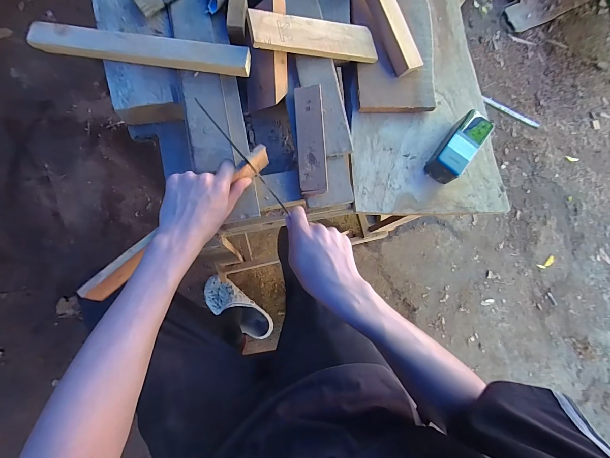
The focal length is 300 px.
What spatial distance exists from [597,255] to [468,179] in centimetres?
119.8

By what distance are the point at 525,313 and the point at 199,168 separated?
1.38 metres

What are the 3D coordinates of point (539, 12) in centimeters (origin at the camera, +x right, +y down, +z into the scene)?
(109.7, -101.4, 139.1)

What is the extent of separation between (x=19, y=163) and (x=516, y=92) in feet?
6.78

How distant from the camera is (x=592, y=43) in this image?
1.42 meters

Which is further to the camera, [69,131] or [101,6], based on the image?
[69,131]

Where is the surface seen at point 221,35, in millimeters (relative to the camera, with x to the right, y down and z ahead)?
(-146, -338, 520)

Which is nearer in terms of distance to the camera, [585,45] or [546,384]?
[546,384]

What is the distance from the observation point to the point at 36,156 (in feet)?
3.62

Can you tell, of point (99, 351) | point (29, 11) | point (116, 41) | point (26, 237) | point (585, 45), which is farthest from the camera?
point (585, 45)

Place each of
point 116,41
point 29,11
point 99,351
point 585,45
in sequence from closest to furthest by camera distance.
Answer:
point 99,351 < point 116,41 < point 29,11 < point 585,45

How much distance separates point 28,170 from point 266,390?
3.997 ft

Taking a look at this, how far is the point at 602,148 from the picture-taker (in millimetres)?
1359

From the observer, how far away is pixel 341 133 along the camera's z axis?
508 millimetres

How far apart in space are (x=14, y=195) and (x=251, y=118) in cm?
107.0

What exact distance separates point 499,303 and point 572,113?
961mm

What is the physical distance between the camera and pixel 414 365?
0.36 m

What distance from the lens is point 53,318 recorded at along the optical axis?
1013 mm

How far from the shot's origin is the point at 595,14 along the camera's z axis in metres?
1.42

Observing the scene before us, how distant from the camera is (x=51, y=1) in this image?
117.1 centimetres

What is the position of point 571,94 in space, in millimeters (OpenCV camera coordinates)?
(1241, -626, 1381)

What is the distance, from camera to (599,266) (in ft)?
4.18
